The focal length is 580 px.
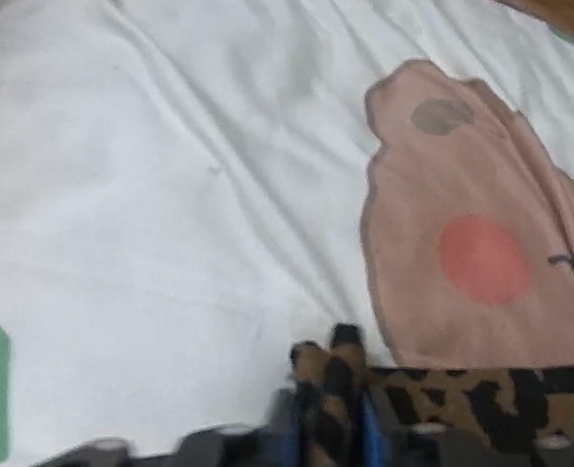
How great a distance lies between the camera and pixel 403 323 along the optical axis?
0.182 m

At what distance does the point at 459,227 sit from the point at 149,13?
6.37 inches

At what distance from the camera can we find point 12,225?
17.6 cm

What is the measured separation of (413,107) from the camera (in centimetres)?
24.1

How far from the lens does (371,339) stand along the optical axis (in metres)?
0.177

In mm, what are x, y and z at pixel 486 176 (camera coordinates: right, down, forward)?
(81, -24, 225)

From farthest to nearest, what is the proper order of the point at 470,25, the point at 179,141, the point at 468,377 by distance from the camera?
the point at 470,25
the point at 179,141
the point at 468,377

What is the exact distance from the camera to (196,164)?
0.202 m

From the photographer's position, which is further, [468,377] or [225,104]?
[225,104]

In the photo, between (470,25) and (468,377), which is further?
(470,25)

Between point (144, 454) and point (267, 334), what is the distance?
0.169 ft

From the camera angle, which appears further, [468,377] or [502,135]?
[502,135]

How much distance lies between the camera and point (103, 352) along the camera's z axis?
0.160 metres

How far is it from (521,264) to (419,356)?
60 mm

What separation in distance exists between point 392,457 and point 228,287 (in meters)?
0.092

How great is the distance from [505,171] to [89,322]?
0.561 feet

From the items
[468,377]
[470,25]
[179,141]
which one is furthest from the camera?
[470,25]

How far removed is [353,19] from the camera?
0.886ft

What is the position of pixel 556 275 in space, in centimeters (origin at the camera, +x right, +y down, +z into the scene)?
(10.3, 1.5, 20.4)

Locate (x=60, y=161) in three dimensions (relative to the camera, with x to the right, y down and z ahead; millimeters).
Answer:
(-80, -26, 193)

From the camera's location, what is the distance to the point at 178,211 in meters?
0.191

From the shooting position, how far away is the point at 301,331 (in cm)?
17.5

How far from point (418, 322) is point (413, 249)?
28 mm
